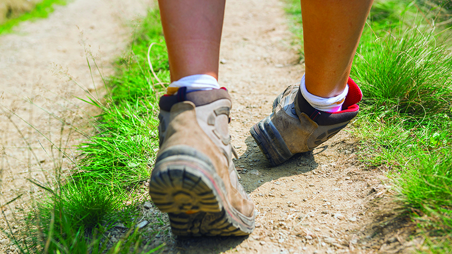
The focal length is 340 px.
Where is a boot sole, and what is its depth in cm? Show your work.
Pixel: (194, 196)
Opposite edges: (158, 158), (234, 235)
Size in pixels = √((234 - 158)² + (235 - 158)²) = 108 px
Physical size ≈ 13.6 cm
Depth = focal length × physical size / size in pixels = 340 × 13.6 / 108 = 42.8 cm
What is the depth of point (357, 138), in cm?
72.0
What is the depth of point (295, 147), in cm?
67.1
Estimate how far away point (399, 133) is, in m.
0.693
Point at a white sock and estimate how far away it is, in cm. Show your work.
Pixel: (193, 84)
Opposite edges: (166, 88), (217, 81)
Size in pixels = √((217 - 166)² + (88 - 81)²) = 51 px
Physical size ≈ 7.2 cm
Depth = focal length × physical size / size in pixels = 340 × 7.2 / 51 = 48.0 cm
